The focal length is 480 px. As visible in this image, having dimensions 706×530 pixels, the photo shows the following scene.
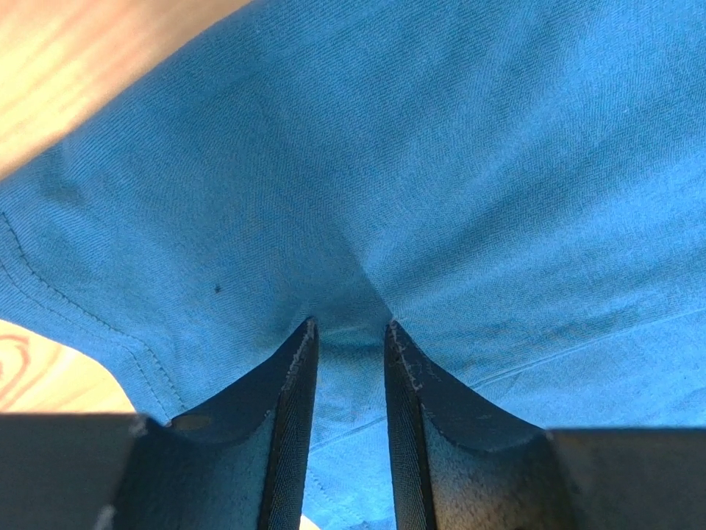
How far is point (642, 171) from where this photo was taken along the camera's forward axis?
0.392ft

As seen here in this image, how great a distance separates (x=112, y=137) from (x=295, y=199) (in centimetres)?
4.8

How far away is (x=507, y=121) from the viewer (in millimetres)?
116

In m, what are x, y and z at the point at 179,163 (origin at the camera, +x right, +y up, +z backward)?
(-0.045, 0.026, -0.123)

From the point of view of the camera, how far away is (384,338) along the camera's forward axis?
14.8cm

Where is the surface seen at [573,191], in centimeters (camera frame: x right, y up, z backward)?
(5.7, 1.9, -12.3)

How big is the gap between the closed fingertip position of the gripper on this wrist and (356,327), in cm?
0.2

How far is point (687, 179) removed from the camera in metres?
0.12

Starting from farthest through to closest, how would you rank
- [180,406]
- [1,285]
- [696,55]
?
[180,406] > [1,285] > [696,55]

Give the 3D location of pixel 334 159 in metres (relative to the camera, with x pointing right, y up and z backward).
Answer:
(-0.005, 0.027, -0.122)

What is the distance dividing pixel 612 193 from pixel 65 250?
14.9cm

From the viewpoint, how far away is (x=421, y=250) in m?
0.13

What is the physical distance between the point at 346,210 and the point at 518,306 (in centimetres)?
6.1

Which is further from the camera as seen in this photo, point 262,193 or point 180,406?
point 180,406

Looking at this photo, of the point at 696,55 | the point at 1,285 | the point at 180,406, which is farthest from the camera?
the point at 180,406

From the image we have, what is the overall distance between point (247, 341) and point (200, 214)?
0.148 feet

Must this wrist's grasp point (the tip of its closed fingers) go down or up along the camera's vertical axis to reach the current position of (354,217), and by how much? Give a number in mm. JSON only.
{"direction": "up", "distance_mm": 33}

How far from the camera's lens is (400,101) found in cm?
11.5

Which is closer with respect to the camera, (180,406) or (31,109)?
(31,109)

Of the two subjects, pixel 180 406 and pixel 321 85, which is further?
pixel 180 406

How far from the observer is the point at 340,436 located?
0.576 ft

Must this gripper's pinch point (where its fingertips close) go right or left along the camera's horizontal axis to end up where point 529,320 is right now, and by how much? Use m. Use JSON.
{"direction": "right", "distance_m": 0.055}

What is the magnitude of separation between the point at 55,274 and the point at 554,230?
142 millimetres

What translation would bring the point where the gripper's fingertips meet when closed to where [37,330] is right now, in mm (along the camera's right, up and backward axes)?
(-100, 0, -2)

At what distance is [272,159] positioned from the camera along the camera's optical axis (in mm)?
122

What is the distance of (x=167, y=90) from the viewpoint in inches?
4.44

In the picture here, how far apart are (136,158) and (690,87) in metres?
0.14
